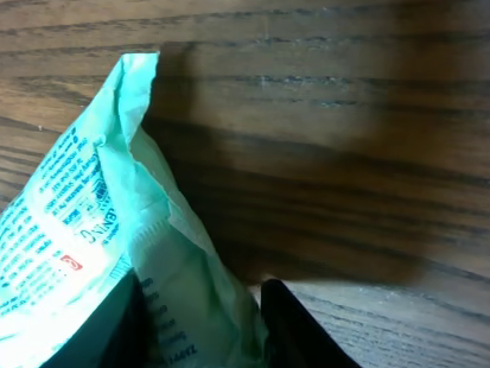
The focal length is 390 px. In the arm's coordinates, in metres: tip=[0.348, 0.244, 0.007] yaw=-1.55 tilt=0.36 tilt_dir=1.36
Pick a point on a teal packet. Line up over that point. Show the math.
Teal packet: pixel (100, 222)
Where the gripper would land: (212, 297)
Gap right in the image ≈ -0.026 m
Gap up in the image ≈ 0.020 m
Image right, in the arm's axes = (cos(yaw), sin(yaw)) = (cos(-1.55), sin(-1.55)) = (0.021, -1.000)
Image up, in the arm's axes = (-sin(yaw), cos(yaw)) = (1.000, 0.021)
Move = gap right × image right + gap up × image up = -0.026 × (0.021, -1.000) + 0.020 × (1.000, 0.021) = (0.019, 0.026) m
Target = tip + move = (0.348, 0.244) + (0.019, 0.026) = (0.367, 0.270) m
Distance to move = √(0.019² + 0.026²) = 0.032 m
Lined up before moving (within 0.02 m)? 0.032 ≥ 0.02, so no
